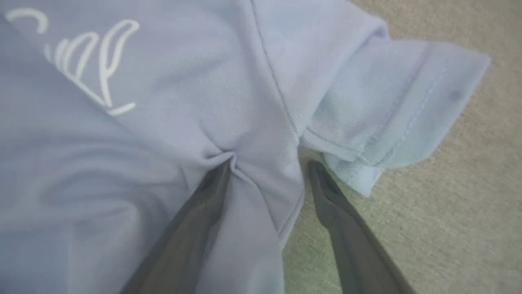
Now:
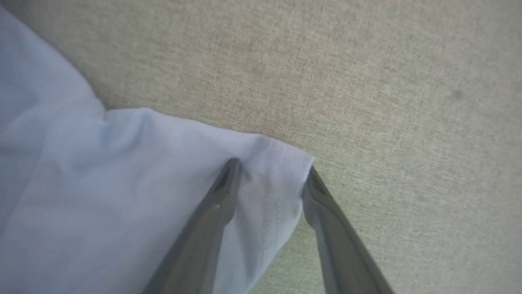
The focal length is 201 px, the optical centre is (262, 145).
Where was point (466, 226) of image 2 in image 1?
out of view
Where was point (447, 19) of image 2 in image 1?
out of view
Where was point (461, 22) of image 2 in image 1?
out of view
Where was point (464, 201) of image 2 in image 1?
out of view
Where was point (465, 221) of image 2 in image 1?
out of view
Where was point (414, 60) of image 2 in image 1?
out of view
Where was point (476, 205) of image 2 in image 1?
out of view
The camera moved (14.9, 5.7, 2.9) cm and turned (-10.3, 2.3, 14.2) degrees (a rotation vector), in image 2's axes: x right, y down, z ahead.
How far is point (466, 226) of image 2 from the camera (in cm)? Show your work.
Match in image 1: out of view, so can't triangulate
Depth by eye ≈ 12.1 cm
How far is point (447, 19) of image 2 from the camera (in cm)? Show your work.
Match in image 1: out of view, so can't triangulate
Depth by eye ≈ 9.8 cm
